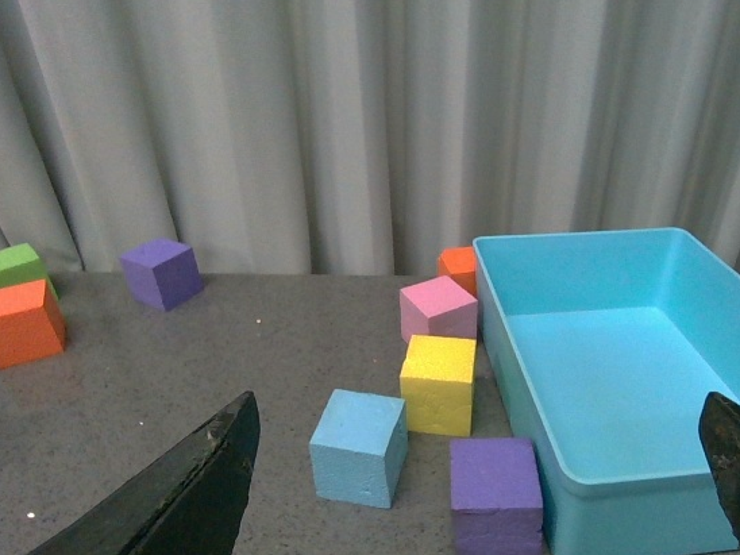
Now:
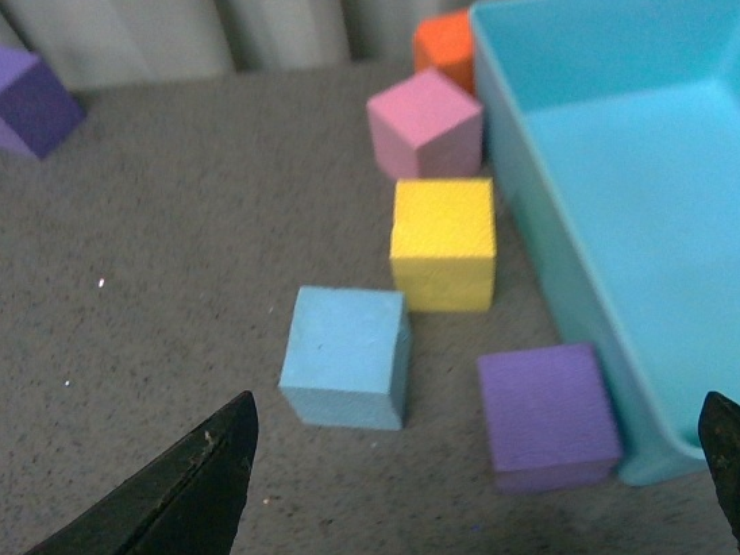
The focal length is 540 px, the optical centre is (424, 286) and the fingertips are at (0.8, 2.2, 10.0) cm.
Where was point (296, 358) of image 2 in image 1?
[324, 429]
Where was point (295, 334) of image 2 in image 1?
[326, 414]
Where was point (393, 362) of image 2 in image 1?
[390, 440]
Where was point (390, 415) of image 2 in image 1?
[383, 486]
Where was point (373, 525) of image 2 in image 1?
out of view
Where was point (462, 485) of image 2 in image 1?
[430, 553]
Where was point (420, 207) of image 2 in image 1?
[425, 349]
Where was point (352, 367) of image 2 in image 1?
[361, 438]
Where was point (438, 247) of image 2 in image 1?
[433, 373]
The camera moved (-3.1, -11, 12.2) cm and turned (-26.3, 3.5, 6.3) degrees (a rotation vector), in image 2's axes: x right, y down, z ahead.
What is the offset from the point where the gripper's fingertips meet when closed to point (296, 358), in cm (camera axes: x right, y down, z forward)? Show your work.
Match in image 1: (324, 429)
Lens distortion: small
Without the rotation = (324, 429) rotated by (26.3, -3.5, -6.3) degrees = (294, 189)
Disparity in y = 189 - 358 = -169 px
Pixels from centre = 189 - 286 = -97 px
Depth = (focal length · move down - pixels from centre · move ahead) / disparity = (540 · (-11) - (-97) · 12.2) / (-169) = (-5940 - (-1183.4)) / (-169) = -4756.6 / (-169) = 28.1 cm
Right of the camera = (x - centre x) · depth / focal length = (296 - 424) · 28.1 / 540 = -6.7 cm
Down from the camera = (y - centre y) · depth / focal length = (358 - 286) · 28.1 / 540 = 3.7 cm
From the fingertips = (right, down, depth) - fingertips = (-6.7, 3.7, 28.1) - (0.8, 2.2, 10.0) = (-7.5, 1.5, 18.1) cm
Between the fingers? no
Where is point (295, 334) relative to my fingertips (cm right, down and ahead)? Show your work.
Match in image 1: (326, 414)
Lens distortion: small
Without the rotation = (326, 414) rotated by (26.3, -3.5, -6.3) degrees = (293, 174)
Disparity in y = 174 - 334 = -160 px
Pixels from centre = 174 - 286 = -112 px
Depth = (focal length · move down - pixels from centre · move ahead) / disparity = (540 · (-11) - (-112) · 12.2) / (-160) = (-5940 - (-1366.4)) / (-160) = -4573.6 / (-160) = 28.6 cm
Right of the camera = (x - centre x) · depth / focal length = (295 - 424) · 28.6 / 540 = -6.8 cm
Down from the camera = (y - centre y) · depth / focal length = (334 - 286) · 28.6 / 540 = 2.5 cm
From the fingertips = (right, down, depth) - fingertips = (-6.8, 2.5, 28.6) - (0.8, 2.2, 10.0) = (-7.6, 0.3, 18.6) cm
Between the fingers? no
